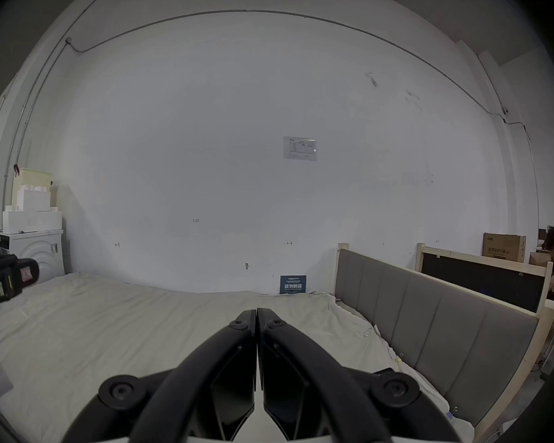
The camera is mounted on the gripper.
the spot at (384, 263) observed depth	72 centimeters.
spatial distance the spot at (125, 265) to the spot at (278, 78)	181 centimeters.
the spot at (344, 144)–the spot at (220, 180) distance	90 centimeters.
the spot at (125, 265) depth value	108 centimeters.
